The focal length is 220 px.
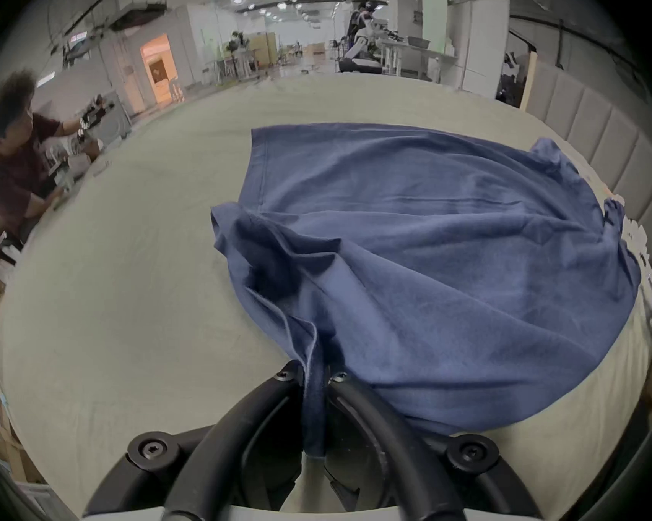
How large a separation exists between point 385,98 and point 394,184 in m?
0.338

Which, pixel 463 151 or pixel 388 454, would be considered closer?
pixel 388 454

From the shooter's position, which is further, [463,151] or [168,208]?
[463,151]

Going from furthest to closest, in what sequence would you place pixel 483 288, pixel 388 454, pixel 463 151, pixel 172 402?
pixel 463 151 → pixel 483 288 → pixel 172 402 → pixel 388 454

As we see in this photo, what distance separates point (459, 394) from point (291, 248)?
0.412ft

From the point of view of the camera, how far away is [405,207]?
0.145 meters

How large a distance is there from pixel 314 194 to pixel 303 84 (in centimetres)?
52.5

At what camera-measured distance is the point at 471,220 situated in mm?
131

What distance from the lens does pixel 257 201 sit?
0.509 ft

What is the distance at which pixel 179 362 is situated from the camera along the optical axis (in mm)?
90

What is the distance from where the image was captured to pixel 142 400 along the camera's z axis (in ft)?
0.243

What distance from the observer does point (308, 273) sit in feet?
0.399

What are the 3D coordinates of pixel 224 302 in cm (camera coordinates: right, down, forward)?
(-5.6, 2.3, 11.0)

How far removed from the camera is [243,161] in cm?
19.8

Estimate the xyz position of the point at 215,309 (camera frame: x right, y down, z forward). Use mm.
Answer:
(-61, 27, 108)

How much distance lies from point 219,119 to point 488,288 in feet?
1.476

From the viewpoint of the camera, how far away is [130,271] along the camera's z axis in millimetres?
125

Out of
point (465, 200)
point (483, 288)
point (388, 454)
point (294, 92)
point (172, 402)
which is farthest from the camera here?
point (294, 92)

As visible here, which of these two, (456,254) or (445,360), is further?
(456,254)

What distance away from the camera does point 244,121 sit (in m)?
0.284

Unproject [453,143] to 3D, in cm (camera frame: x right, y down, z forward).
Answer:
(14.2, -13.0, 19.4)

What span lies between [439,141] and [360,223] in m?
0.156

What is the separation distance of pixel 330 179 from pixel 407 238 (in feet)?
0.249
